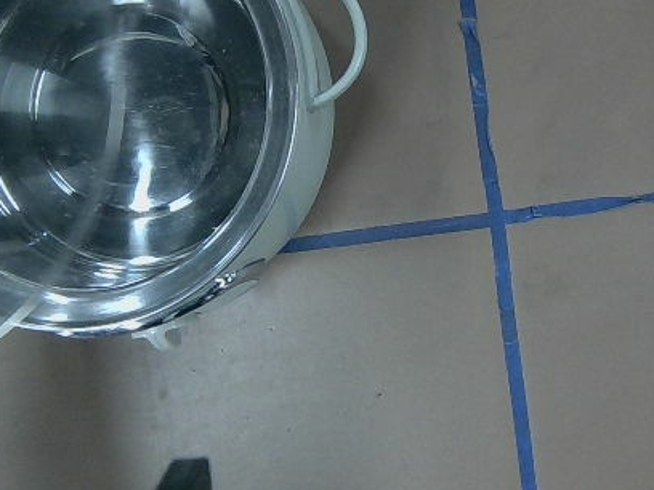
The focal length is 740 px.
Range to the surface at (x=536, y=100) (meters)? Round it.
0.48m.
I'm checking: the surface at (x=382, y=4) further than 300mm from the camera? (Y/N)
Y.
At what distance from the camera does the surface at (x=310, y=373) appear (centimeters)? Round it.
52cm.
